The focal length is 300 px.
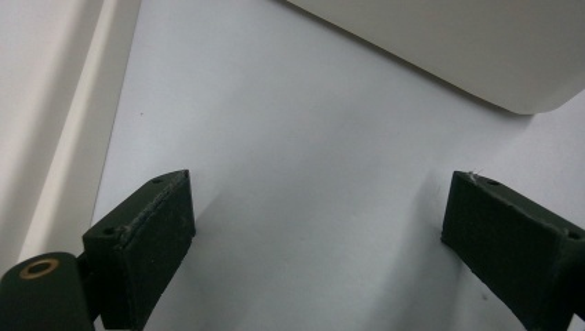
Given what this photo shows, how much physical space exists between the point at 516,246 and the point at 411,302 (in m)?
0.04

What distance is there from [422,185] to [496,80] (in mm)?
49

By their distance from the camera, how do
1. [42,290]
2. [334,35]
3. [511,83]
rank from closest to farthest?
[42,290] < [511,83] < [334,35]

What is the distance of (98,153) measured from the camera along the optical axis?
0.11m

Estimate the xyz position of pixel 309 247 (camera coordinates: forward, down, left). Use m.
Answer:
(0.103, 0.028, -0.006)

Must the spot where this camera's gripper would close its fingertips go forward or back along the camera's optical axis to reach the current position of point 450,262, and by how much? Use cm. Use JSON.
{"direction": "back", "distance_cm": 2.0}

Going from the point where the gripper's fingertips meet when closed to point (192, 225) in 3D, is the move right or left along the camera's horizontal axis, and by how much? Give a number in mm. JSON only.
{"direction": "left", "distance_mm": 41}

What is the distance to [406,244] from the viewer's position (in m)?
0.10

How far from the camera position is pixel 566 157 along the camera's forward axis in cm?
11.7

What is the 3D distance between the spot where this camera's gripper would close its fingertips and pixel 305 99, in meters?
0.04

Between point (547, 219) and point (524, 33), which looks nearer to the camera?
point (547, 219)

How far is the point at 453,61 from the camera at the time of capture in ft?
0.39

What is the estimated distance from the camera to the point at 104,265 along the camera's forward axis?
0.06 metres

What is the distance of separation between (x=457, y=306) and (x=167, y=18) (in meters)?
0.17

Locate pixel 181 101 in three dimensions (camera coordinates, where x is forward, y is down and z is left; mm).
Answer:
(129, -28, 48)

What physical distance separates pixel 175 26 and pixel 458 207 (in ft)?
0.48

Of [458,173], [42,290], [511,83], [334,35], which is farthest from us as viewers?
[334,35]

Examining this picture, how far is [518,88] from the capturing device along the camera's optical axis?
110 mm

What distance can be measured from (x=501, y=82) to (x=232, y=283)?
0.12 metres

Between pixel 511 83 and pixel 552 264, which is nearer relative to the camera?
pixel 552 264

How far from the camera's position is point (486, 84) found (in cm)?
11.6

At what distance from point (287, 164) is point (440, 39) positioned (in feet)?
0.25

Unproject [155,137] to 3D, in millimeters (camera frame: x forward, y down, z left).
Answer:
(121, -12, 56)

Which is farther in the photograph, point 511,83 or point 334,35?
point 334,35

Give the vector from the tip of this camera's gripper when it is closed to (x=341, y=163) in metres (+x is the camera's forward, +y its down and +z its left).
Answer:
(0.003, -0.008, -0.009)

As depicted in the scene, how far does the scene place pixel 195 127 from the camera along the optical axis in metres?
0.12

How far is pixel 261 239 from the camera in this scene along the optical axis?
4.11 inches
